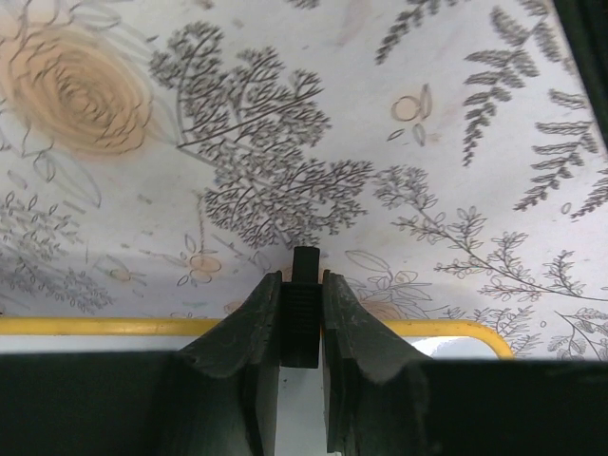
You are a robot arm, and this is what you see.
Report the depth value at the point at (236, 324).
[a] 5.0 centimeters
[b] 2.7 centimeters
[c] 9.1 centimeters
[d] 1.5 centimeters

[c]

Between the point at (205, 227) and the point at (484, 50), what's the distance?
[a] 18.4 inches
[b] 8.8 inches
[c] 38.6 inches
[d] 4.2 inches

[d]

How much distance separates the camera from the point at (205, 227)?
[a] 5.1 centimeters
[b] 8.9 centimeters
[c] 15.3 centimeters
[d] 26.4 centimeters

[c]

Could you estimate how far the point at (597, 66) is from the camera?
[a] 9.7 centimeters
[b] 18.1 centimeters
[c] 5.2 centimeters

[a]

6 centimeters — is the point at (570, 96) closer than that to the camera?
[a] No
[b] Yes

[a]

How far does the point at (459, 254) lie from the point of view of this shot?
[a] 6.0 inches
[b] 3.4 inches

[a]

